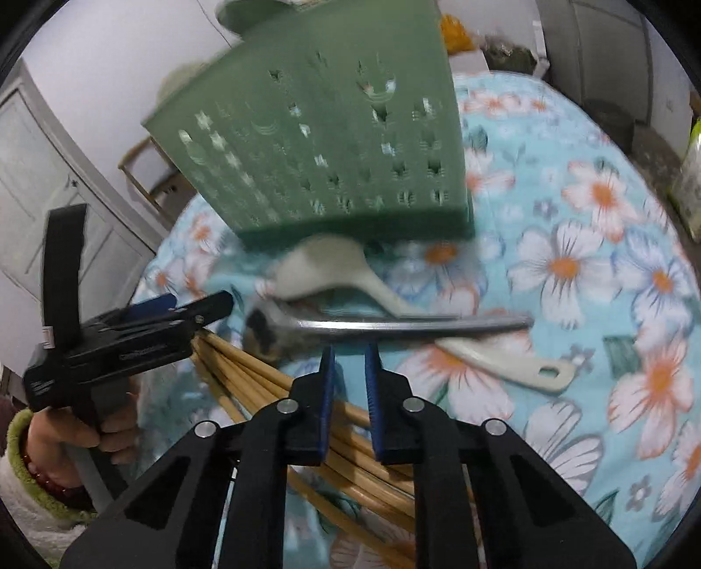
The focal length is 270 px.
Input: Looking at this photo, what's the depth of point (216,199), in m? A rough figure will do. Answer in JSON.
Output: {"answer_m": 0.17}
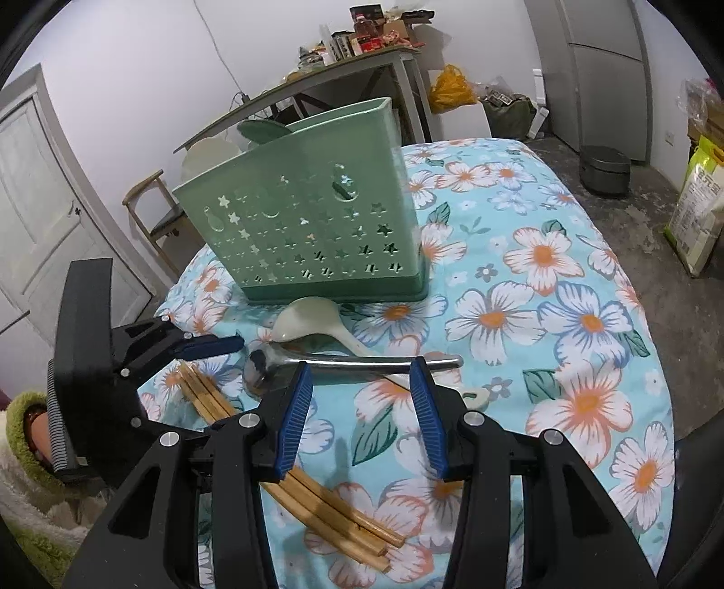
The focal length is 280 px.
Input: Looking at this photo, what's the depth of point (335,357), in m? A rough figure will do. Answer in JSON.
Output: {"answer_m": 0.19}
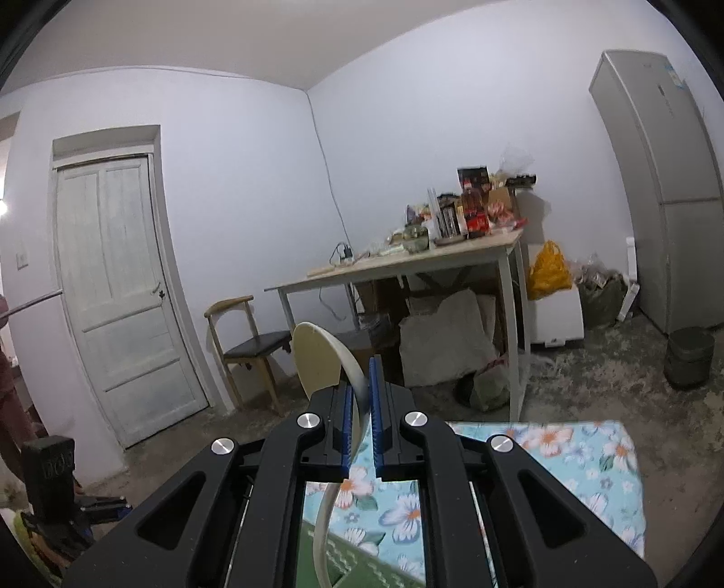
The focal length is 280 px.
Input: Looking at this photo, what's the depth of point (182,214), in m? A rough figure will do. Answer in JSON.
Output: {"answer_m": 1.50}
